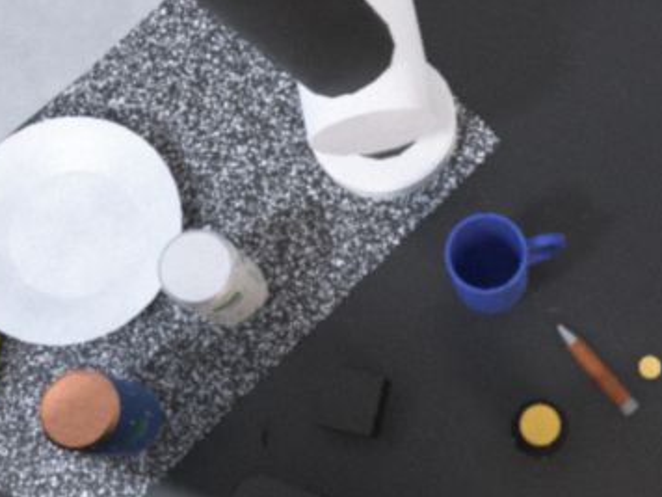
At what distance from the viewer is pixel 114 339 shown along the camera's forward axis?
111.5cm

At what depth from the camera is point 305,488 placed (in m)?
1.052

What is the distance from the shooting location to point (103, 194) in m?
1.142

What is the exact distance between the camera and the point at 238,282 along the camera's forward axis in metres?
1.000

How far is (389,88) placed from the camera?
0.897m

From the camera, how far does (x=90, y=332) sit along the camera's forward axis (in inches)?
43.21

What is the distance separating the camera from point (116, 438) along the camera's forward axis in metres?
0.994

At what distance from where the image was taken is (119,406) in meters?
0.980

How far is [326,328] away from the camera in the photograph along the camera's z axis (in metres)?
1.086
